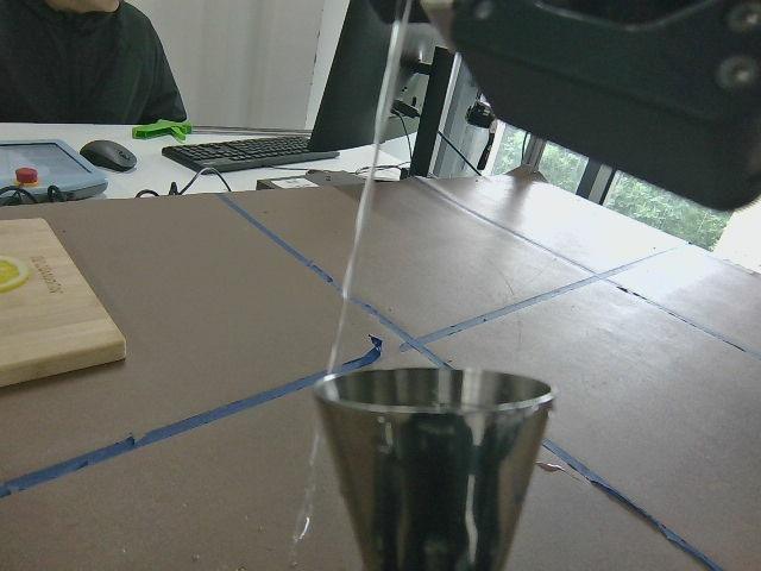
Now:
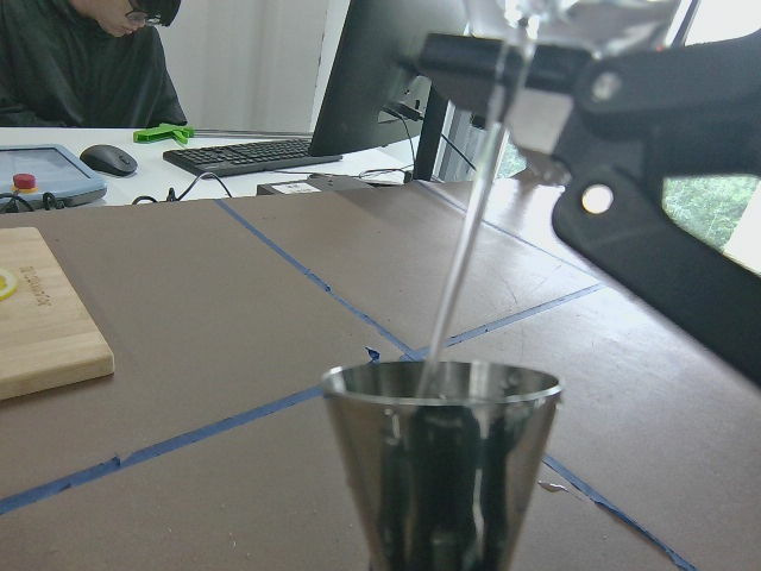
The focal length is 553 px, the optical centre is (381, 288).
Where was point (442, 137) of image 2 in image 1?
[439, 134]
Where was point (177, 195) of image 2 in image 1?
[179, 190]
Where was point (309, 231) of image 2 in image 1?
[310, 224]
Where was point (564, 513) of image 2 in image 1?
[561, 491]
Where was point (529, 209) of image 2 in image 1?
[525, 205]
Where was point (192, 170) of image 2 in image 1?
[191, 166]
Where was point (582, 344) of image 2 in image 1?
[577, 334]
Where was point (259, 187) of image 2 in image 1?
[259, 182]
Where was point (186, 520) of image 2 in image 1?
[200, 495]
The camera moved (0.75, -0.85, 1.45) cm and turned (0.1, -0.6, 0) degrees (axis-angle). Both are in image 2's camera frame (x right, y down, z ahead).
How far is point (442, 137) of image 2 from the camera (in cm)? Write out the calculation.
Match in image 1: (439, 134)
Lens distortion: small
Without the rotation = (439, 134) rotated by (-0.1, 0.6, 0) degrees = (445, 135)
Parallax in x = 445 - 442 = 3 px, too small to triangulate
Estimated depth ≈ 112.4 cm
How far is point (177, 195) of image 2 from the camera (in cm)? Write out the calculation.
Match in image 1: (179, 190)
Lens distortion: small
Without the rotation = (179, 190) rotated by (-0.1, 0.6, 0) degrees = (186, 191)
Parallax in x = 186 - 177 = 9 px, too small to triangulate
Estimated depth ≈ 101.5 cm
